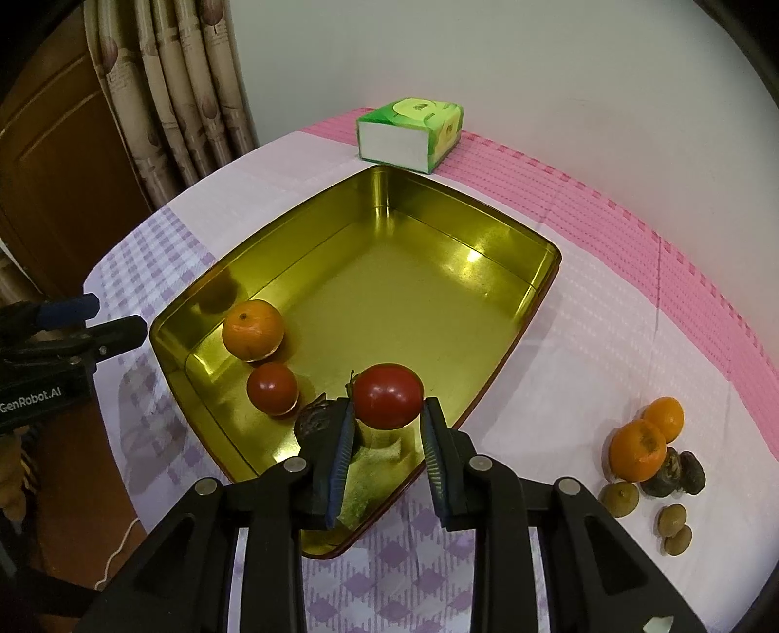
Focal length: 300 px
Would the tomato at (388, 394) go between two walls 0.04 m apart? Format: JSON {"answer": true}
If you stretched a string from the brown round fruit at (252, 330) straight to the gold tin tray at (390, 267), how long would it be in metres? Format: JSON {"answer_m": 0.118}
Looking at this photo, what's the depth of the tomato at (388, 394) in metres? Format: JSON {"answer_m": 0.110}
